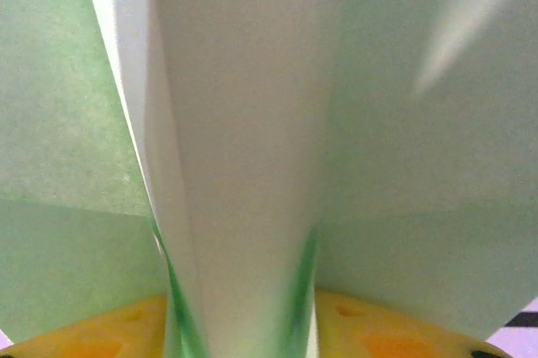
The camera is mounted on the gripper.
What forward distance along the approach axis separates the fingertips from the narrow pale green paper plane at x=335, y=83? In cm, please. 1.1 cm in the pointing direction.
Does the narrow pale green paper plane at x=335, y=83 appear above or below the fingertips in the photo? The narrow pale green paper plane at x=335, y=83 appears above the fingertips in the photo.
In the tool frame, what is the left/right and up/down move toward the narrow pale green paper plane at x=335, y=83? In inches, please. Go 0.8 in right and 2.0 in up.
